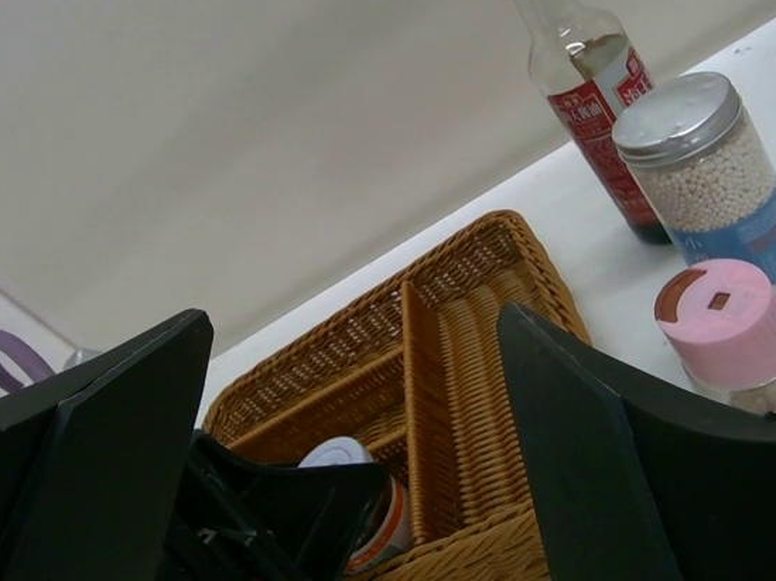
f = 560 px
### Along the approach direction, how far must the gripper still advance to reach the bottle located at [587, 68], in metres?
0.23 m

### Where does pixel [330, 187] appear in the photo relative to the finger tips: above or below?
above

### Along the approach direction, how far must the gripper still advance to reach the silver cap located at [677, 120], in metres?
0.14 m

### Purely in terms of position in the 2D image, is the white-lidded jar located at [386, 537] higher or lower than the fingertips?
lower

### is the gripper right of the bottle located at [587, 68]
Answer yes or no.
no

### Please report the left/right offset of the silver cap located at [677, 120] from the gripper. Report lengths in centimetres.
16 cm to the right

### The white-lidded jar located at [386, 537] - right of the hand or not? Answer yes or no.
yes

